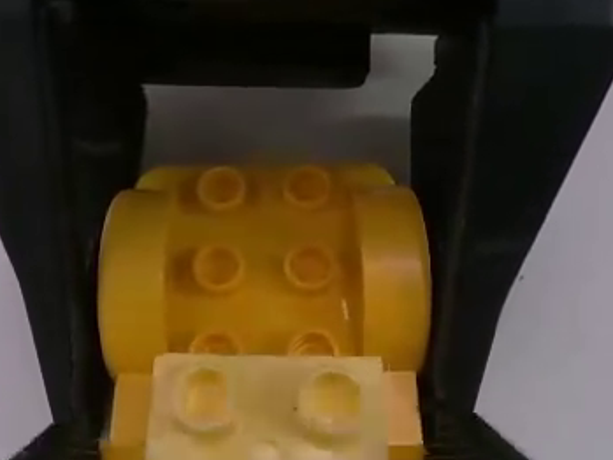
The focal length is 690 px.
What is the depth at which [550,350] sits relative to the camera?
0.143 m

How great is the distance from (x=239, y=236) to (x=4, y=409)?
59mm

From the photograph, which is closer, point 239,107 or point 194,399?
point 194,399

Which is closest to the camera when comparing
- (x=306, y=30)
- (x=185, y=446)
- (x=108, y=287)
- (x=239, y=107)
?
(x=185, y=446)

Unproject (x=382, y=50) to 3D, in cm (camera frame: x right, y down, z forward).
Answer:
(2.0, -4.7, 17.9)

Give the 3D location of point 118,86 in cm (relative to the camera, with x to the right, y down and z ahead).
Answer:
(-3.6, -2.8, 12.9)

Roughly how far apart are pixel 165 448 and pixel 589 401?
0.286ft

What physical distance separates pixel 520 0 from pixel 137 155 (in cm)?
8.7

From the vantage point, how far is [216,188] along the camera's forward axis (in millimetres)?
126

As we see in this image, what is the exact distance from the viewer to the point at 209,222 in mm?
123

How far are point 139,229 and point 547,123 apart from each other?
66 mm

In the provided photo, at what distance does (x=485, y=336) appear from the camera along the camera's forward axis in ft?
0.368

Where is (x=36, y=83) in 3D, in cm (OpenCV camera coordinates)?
(-3.9, -2.1, 9.5)

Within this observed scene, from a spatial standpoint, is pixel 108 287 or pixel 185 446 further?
pixel 108 287

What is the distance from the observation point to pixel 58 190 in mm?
102

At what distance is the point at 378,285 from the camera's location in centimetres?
11.5

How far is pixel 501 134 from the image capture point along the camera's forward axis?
0.099 metres

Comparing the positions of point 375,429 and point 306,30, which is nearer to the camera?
point 375,429

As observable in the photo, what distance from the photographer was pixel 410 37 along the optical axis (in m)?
0.181

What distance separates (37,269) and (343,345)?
0.170 ft

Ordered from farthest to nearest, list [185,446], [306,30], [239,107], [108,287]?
[239,107] → [306,30] → [108,287] → [185,446]

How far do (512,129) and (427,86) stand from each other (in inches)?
1.75

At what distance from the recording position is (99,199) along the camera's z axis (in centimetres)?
11.9
